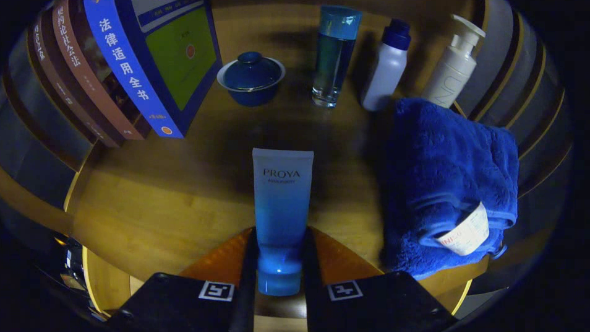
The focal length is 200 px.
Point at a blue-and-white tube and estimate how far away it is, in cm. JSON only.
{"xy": [281, 213], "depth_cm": 10.9}
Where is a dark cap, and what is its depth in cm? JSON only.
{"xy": [397, 35], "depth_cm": 13.9}
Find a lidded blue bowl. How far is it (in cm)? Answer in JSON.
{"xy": [252, 77], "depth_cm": 18.8}
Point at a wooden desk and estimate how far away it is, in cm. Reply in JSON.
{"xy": [160, 200], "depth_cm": 16.6}
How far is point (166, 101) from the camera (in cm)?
16.9
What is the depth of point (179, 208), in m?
0.163
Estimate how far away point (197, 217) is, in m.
0.159
